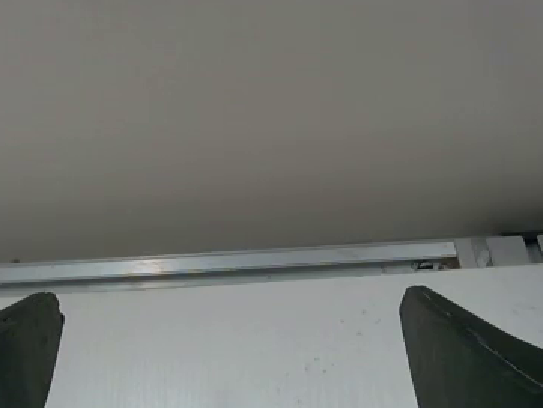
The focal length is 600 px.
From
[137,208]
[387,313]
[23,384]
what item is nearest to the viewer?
[23,384]

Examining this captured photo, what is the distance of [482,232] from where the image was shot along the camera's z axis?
0.343 metres

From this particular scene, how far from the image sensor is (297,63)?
0.859 ft

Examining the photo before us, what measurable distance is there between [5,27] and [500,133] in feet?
0.775

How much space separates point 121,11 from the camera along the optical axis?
236 mm

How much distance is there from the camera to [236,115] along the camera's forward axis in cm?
28.5

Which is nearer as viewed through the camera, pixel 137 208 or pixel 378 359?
pixel 378 359

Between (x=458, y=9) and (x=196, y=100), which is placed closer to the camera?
(x=458, y=9)

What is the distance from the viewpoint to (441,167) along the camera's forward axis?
324 millimetres

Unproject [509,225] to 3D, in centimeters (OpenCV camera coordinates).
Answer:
(13.5, 1.2, 34.1)

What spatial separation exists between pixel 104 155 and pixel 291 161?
0.096 m

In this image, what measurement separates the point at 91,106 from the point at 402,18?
143 mm

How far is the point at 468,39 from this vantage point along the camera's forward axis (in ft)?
0.844

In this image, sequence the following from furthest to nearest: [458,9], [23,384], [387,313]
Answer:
[387,313] → [458,9] → [23,384]

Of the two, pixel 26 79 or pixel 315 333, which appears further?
pixel 315 333

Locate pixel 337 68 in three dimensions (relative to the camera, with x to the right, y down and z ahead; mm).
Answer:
(29, -60, 266)

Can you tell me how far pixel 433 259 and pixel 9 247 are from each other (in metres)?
0.247

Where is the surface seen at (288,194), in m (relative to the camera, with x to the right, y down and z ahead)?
(0.009, -0.005, 0.332)

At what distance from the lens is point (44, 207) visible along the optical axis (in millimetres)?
331

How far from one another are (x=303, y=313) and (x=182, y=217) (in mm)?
94

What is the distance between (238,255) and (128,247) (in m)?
0.080

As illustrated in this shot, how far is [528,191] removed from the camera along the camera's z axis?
345 mm

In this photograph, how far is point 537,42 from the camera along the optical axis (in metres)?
0.261
